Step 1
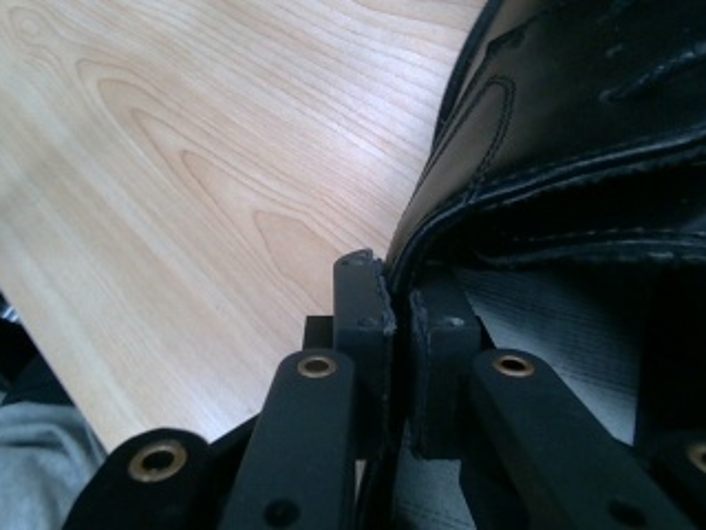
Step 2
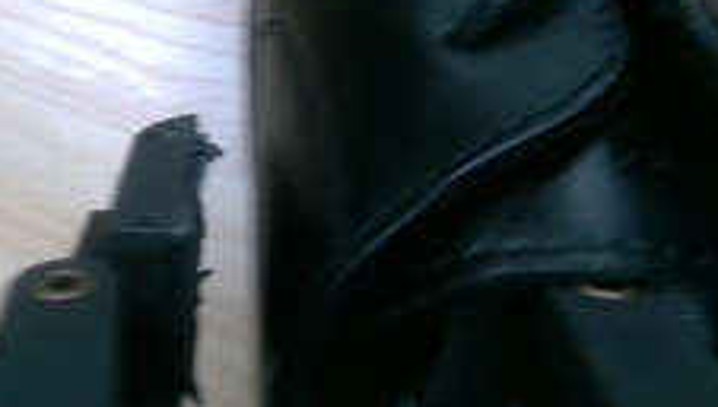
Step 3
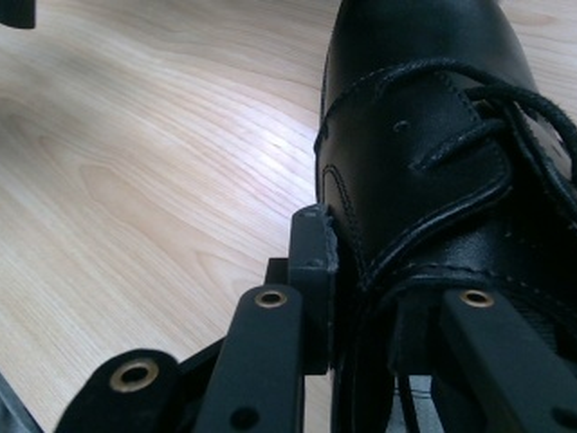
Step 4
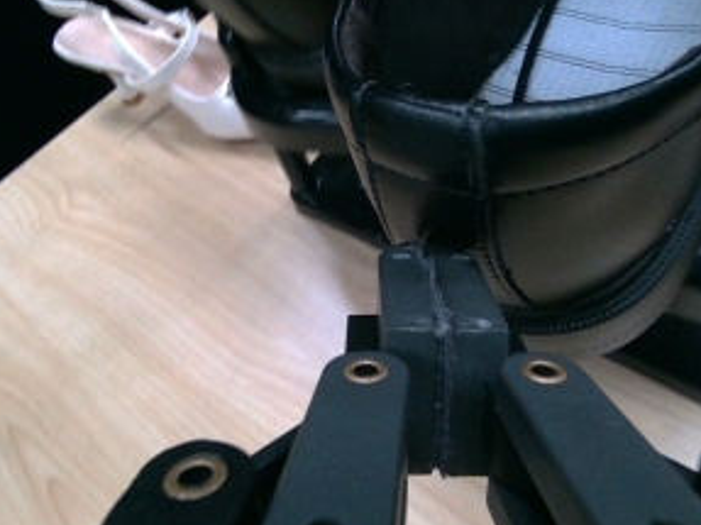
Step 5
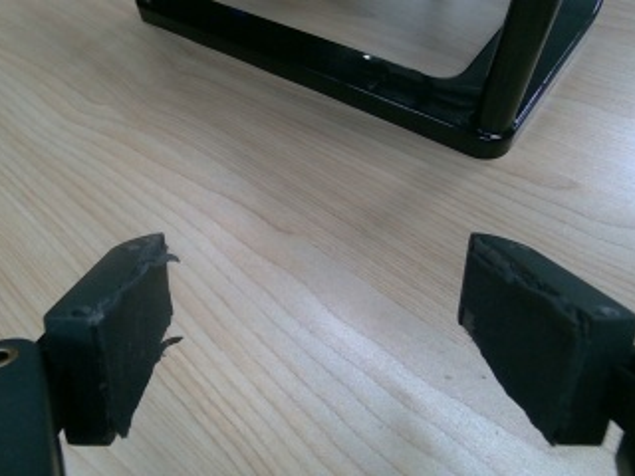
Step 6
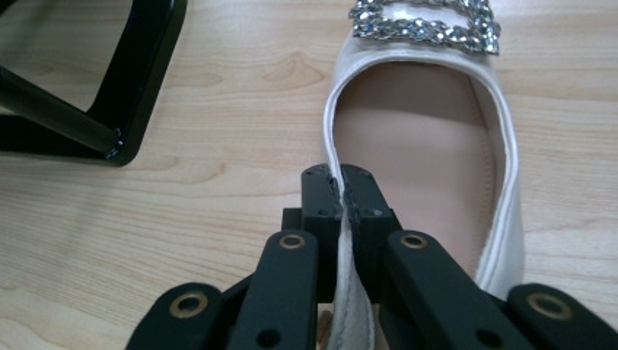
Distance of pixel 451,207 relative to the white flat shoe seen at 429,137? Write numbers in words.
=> three centimetres
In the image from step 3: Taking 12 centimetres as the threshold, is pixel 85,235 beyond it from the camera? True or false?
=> true
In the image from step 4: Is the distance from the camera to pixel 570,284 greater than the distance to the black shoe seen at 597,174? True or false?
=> true
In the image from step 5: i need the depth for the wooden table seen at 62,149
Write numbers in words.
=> twenty-four centimetres
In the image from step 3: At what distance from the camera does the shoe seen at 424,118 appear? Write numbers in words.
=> nine centimetres
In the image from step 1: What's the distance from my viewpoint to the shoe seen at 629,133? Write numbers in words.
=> seven centimetres
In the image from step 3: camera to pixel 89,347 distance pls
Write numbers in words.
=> twenty-four centimetres
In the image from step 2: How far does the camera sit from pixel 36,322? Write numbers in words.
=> six centimetres
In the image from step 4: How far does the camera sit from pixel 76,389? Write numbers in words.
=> thirty-one centimetres
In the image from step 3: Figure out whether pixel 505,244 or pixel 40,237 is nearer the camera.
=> pixel 505,244
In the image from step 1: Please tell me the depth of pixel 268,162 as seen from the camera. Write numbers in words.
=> twenty-two centimetres
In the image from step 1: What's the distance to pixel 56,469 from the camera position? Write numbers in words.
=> twenty-five centimetres
